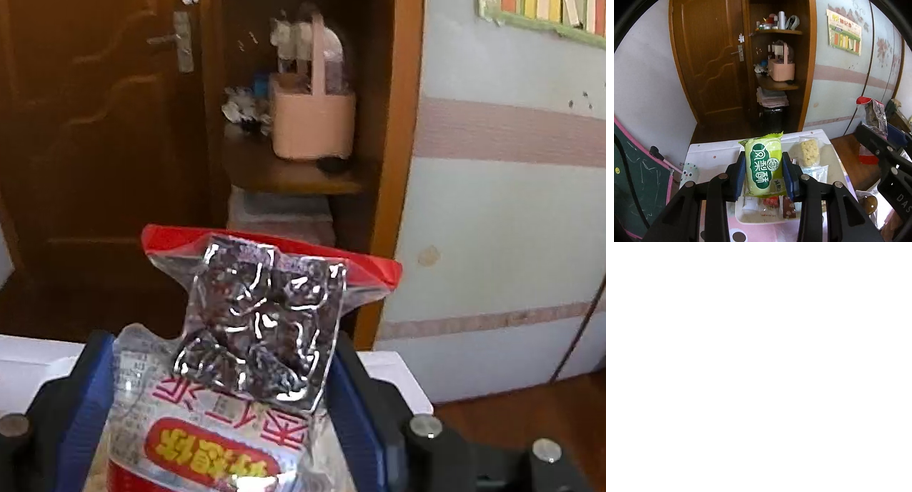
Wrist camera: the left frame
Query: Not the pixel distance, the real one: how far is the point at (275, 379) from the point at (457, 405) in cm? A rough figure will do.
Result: 136 centimetres
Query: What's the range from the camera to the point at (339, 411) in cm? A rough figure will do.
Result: 10 centimetres
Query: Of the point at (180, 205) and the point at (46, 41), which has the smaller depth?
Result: the point at (46, 41)
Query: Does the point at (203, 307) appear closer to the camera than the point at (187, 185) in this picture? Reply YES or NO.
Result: YES
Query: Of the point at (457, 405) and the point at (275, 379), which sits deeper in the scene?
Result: the point at (457, 405)
